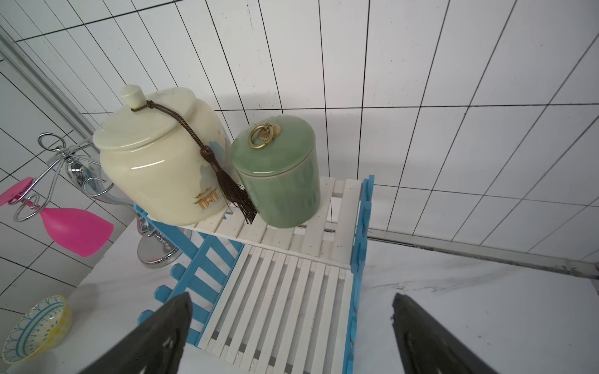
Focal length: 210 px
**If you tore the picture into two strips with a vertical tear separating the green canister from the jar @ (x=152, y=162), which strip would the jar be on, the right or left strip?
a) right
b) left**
b

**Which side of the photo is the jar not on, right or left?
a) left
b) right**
b

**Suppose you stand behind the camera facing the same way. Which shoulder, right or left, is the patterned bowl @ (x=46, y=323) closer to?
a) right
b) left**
b

